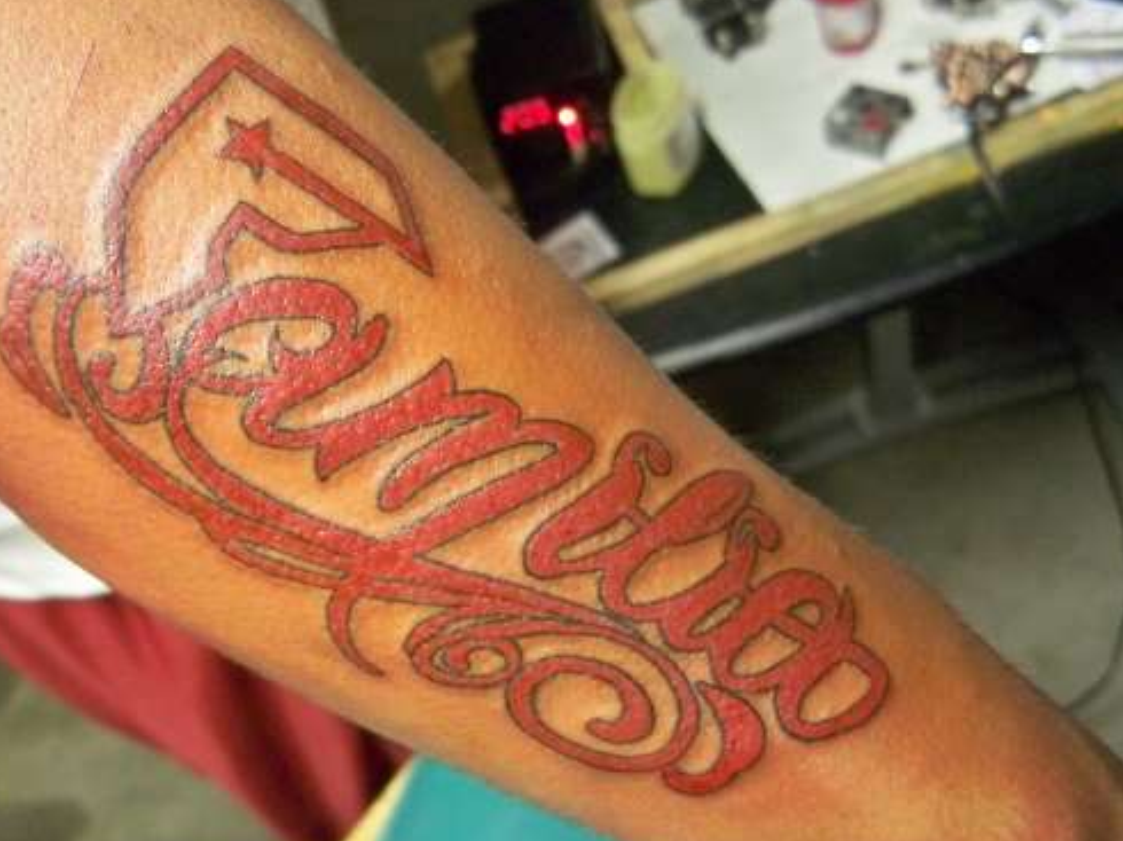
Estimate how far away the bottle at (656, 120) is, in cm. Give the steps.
Opposite edges: (635, 61), (679, 193)
Physical span ≈ 8.9 cm
Span in the image = √((679 - 635)² + (193 - 61)²) = 139 px
Focal length ≈ 1470 px
Distance = focal length · physical span / span in the image = 1470 · 8.9 / 139 = 94.1 cm
